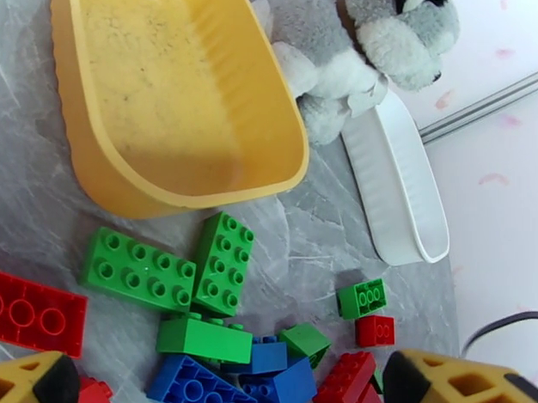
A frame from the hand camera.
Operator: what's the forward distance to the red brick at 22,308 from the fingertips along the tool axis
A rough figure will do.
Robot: 44 mm
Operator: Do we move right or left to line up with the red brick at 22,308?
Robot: left
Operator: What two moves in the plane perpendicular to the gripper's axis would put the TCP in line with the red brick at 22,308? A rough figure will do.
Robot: left 101 mm / down 26 mm
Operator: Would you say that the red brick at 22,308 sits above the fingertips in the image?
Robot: yes
